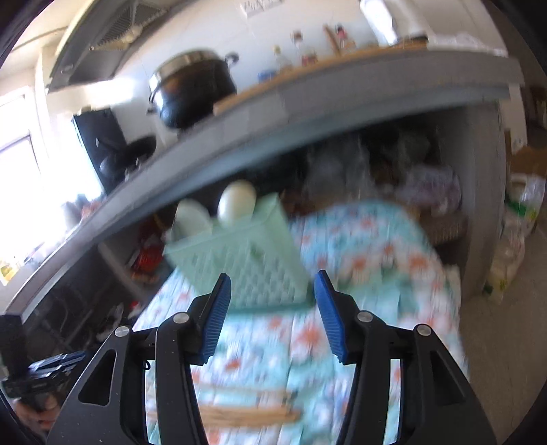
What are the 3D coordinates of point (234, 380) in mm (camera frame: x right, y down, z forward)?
(-44, 185, 201)

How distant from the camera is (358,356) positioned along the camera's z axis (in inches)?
2.40

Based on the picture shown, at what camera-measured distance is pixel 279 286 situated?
256 millimetres

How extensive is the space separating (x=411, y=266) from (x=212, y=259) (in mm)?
272

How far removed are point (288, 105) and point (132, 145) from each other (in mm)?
692

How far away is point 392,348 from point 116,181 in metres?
1.014

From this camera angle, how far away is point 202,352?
0.211 ft

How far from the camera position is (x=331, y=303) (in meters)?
0.088

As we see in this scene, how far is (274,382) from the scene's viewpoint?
18.4 centimetres

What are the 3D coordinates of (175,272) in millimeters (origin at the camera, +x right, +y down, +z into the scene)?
(-260, 127, 525)

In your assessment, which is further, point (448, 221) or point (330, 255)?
point (448, 221)

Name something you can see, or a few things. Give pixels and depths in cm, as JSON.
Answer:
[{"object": "basket", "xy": [246, 260], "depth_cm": 24.8}]

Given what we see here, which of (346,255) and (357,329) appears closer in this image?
(357,329)

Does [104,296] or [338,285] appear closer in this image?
[338,285]

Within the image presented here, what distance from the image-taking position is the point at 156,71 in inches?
17.85

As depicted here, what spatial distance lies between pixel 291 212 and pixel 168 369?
1.752ft

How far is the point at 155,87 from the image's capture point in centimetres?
47.5

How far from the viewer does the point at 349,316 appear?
7.8cm
